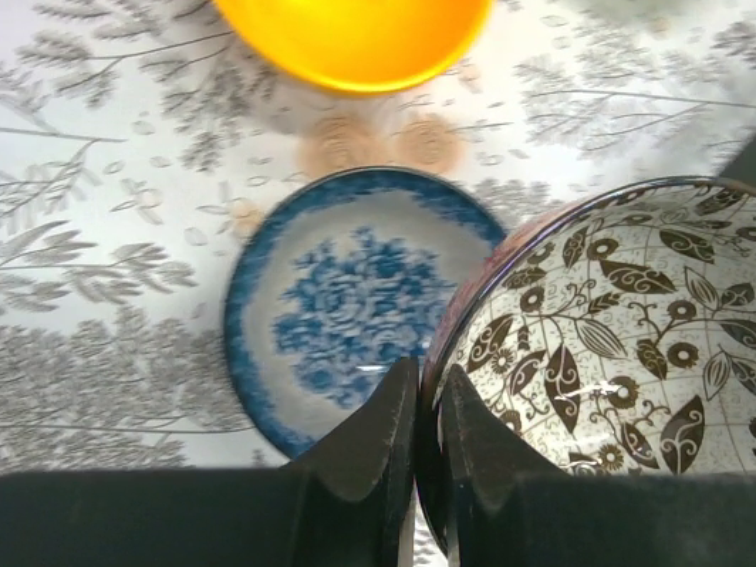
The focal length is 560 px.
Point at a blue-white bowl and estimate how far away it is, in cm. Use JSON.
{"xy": [347, 277], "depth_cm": 24.5}
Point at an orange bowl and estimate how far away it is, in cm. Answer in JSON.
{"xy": [350, 26], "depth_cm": 23.4}
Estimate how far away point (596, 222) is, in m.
0.150
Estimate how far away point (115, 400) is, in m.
0.232
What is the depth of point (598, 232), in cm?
15.5
